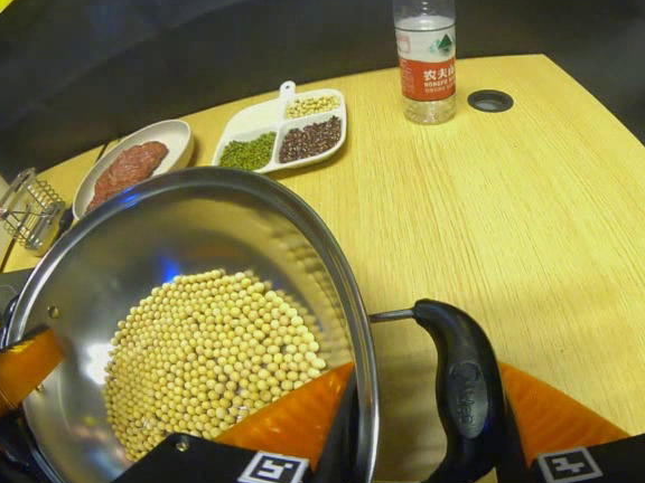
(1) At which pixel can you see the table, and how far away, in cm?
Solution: column 591, row 233, 22 centimeters
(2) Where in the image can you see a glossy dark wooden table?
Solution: glossy dark wooden table not visible
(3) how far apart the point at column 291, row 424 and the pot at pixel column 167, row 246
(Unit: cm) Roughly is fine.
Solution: about 19 centimeters
